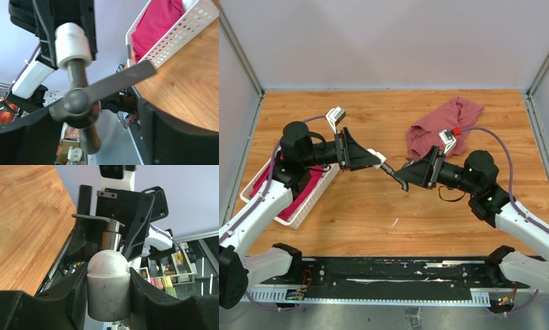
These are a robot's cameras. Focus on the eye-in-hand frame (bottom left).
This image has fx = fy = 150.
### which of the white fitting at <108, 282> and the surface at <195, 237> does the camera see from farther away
The surface at <195, 237>.

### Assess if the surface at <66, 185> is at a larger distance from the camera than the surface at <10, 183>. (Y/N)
Y.

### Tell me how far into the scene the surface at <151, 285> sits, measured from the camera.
0.093 meters.

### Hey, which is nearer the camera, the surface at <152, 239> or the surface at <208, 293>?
The surface at <152, 239>.

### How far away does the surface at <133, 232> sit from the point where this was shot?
0.210 meters.

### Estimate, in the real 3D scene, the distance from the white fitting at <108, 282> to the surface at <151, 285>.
0.028 meters.

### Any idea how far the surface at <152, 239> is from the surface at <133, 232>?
0.263 meters.

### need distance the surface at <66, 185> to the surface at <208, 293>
4.499 meters.

